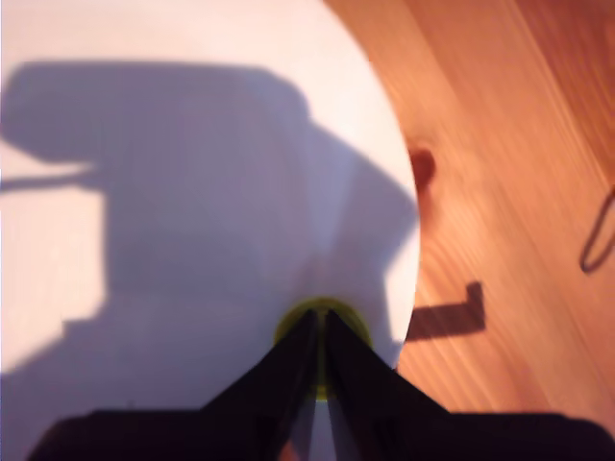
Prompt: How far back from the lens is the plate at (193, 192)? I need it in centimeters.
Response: roughly 14.2 cm

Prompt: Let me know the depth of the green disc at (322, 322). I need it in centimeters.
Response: roughly 12.1 cm

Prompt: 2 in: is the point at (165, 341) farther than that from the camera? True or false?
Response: true

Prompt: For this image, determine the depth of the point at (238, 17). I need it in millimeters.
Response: roughly 127 mm

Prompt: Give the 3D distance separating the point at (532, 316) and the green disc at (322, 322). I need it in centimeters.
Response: roughly 10.0 cm

